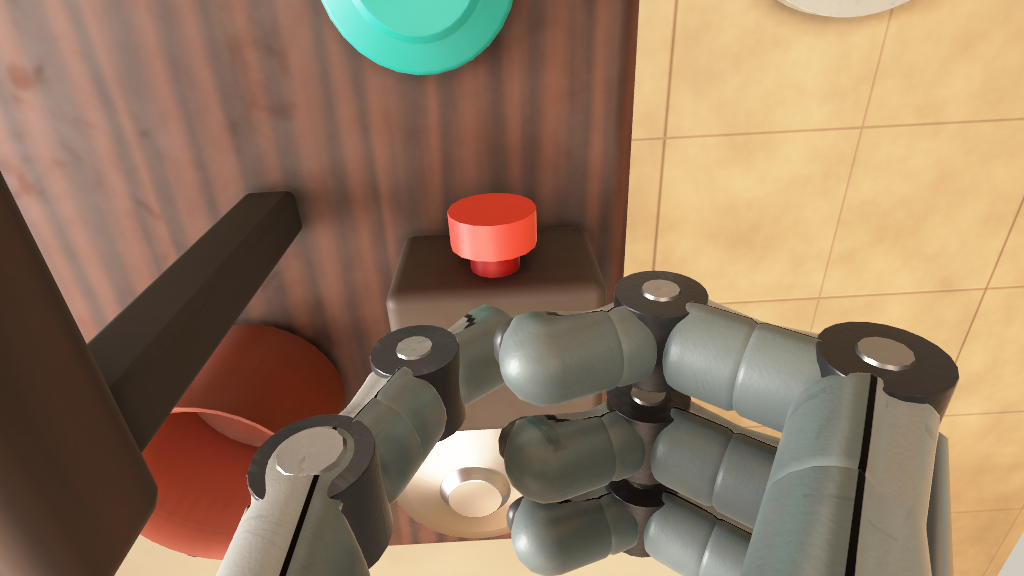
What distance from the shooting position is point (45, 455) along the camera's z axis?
14.8 centimetres

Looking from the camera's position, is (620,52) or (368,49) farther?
(620,52)

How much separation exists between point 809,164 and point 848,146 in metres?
0.08

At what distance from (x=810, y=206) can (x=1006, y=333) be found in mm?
678

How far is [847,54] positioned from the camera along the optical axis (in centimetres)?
109.0

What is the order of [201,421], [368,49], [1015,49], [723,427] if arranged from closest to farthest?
[723,427], [368,49], [201,421], [1015,49]

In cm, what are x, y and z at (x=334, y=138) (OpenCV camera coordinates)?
(-10.6, -8.9, 34.3)

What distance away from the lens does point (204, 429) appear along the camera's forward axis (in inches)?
17.14

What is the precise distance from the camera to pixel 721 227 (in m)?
1.26

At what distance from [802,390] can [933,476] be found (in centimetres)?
1.5

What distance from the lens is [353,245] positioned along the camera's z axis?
37.7 centimetres

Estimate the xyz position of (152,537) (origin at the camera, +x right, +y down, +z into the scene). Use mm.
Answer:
(-230, 160, 367)

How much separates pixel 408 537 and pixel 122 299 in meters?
0.31

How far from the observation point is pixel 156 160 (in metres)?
0.34

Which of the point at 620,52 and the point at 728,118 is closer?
the point at 620,52

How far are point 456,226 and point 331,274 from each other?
0.13 m

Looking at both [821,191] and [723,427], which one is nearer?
[723,427]

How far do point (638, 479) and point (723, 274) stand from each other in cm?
130.9

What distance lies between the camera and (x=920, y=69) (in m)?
1.11

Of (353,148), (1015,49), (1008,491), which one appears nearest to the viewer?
(353,148)

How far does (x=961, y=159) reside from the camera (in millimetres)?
1200

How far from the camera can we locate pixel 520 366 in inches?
3.03

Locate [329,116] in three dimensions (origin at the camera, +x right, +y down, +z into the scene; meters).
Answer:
(-0.107, -0.101, 0.336)
